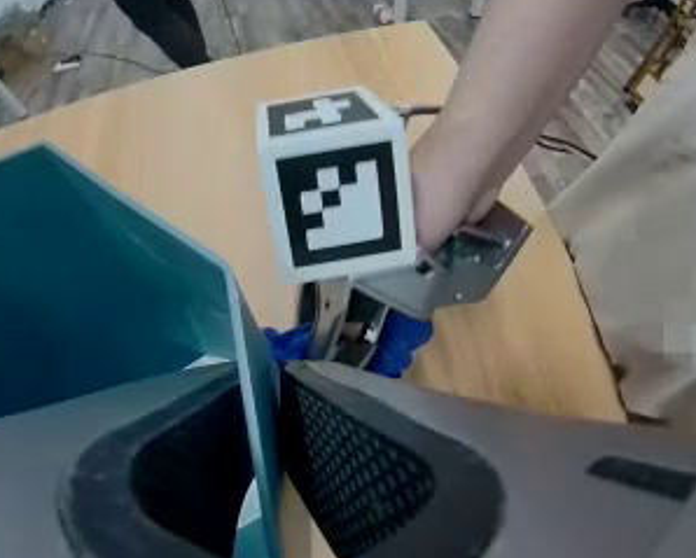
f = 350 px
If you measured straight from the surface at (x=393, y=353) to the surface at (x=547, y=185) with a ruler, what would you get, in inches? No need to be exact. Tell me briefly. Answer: ~56 inches
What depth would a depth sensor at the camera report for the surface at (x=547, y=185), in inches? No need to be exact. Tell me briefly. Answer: About 54 inches.
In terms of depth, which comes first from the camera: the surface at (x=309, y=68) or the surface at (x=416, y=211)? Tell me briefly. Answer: The surface at (x=416, y=211), by the look of it.
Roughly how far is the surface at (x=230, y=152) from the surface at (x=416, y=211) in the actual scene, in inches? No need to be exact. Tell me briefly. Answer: Around 14 inches, point to point.
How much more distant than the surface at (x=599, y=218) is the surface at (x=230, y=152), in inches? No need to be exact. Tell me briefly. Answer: 4 inches behind.
